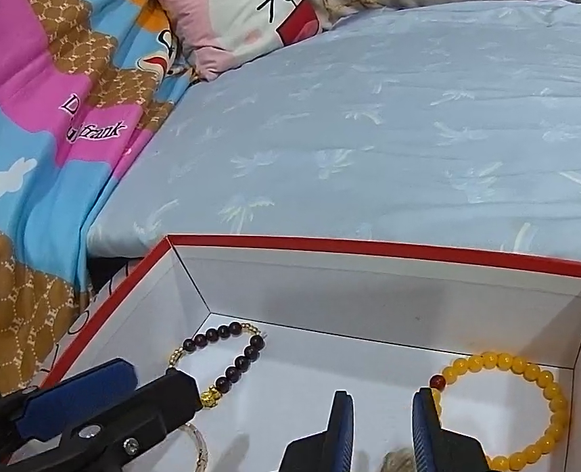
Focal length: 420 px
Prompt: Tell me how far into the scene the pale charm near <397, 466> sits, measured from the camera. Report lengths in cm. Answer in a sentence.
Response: The pale charm near <397, 466> has a depth from the camera of 15.1 cm.

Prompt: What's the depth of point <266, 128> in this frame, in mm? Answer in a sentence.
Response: Looking through the camera, point <266, 128> is about 413 mm away.

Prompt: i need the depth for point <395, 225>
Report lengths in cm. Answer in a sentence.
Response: Relative to the camera, point <395, 225> sits at a depth of 22.8 cm.

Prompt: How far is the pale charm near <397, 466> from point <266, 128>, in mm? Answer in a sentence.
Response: Going straight from the pale charm near <397, 466> to point <266, 128> covers 339 mm.

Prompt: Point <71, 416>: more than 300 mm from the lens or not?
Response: No

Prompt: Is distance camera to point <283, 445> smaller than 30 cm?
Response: Yes

